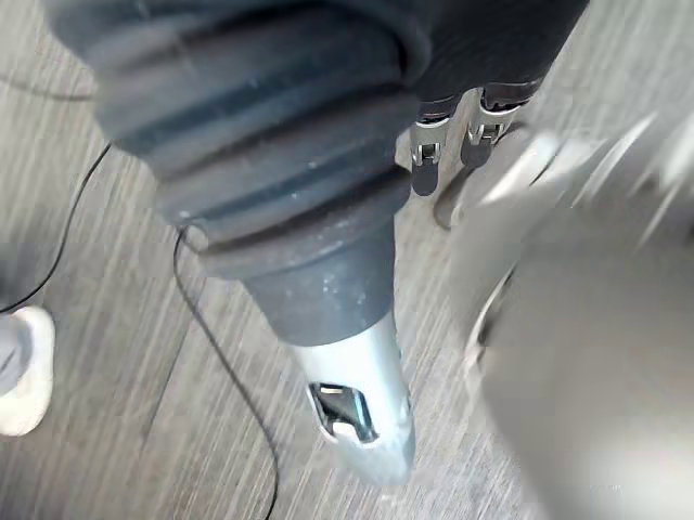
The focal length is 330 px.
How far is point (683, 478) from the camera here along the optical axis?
130 mm

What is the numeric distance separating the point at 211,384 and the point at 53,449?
0.422 metres

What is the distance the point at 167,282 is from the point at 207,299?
0.095 metres

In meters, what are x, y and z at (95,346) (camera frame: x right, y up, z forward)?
(-0.515, -0.155, 0.697)

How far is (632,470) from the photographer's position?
14.8cm

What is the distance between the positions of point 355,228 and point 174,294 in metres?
0.707

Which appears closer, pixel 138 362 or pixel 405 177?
pixel 405 177

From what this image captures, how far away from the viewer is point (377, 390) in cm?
6.4

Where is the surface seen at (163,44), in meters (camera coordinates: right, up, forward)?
(-0.020, 0.027, 0.038)

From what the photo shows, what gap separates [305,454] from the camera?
655 mm

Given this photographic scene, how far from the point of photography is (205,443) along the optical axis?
0.682 m

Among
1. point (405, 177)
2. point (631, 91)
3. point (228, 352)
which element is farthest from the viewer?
point (228, 352)

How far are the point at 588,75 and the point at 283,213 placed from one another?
2.136 ft

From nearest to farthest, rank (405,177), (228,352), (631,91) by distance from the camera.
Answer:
(405,177) < (631,91) < (228,352)

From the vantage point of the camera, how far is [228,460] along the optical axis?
0.678 meters

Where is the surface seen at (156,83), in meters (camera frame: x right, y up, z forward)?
(-0.022, 0.023, 0.040)

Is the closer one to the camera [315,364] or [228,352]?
[315,364]

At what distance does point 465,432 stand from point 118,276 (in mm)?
753

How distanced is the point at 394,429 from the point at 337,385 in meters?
0.018

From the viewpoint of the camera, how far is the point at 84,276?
0.689 metres

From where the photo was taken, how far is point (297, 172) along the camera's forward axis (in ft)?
0.152

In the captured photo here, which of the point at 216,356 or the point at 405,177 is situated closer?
the point at 405,177

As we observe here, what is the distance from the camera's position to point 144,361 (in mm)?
686
